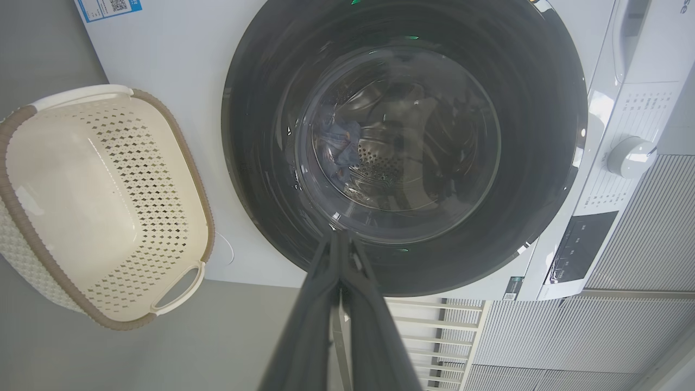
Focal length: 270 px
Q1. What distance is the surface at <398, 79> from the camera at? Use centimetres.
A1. 35.5 centimetres.

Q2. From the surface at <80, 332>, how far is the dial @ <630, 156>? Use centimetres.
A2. 79.1 centimetres.

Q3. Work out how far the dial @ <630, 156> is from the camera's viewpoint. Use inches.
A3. 12.6 inches.

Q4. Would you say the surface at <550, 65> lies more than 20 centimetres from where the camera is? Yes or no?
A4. Yes.

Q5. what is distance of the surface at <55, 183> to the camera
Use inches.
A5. 14.0 inches.

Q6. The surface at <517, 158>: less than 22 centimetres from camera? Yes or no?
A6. No.

